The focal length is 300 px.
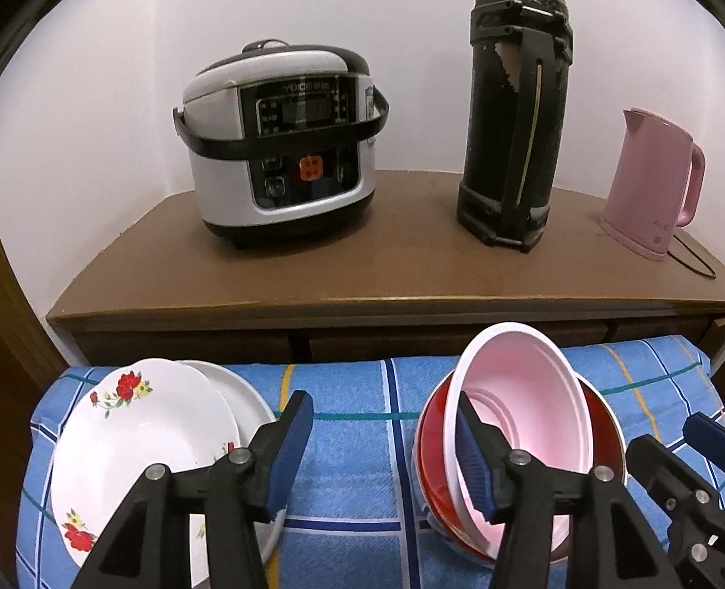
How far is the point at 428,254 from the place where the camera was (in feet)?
0.924

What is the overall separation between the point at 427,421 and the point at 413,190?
0.389m

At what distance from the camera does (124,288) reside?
25.9 centimetres

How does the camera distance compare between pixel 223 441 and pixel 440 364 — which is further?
pixel 440 364

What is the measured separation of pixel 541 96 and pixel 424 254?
0.624 ft

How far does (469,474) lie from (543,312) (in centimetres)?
20.7

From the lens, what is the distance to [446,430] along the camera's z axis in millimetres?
96

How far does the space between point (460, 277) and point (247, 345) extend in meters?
0.198

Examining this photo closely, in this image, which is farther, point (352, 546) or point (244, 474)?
point (352, 546)

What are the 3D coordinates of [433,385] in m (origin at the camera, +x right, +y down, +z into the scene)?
(0.053, 0.068, 0.213)

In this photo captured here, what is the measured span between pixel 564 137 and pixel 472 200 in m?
0.425

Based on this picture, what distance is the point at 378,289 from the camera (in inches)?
9.36

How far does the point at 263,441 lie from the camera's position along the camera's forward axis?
0.081 metres

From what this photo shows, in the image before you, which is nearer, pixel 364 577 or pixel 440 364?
pixel 364 577

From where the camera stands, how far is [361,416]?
0.642ft

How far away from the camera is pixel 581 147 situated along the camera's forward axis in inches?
18.86

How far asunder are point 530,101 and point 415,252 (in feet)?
0.601

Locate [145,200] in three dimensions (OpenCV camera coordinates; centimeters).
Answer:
(-42.6, -19.2, 45.9)

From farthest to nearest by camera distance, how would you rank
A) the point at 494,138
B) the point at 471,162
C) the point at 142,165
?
the point at 142,165 > the point at 471,162 > the point at 494,138

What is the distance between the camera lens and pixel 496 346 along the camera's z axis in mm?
131

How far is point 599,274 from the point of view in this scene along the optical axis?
262 mm

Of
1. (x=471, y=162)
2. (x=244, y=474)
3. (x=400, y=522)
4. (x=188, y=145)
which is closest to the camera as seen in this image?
(x=244, y=474)

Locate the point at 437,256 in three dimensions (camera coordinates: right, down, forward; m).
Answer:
(0.070, -0.036, 0.278)
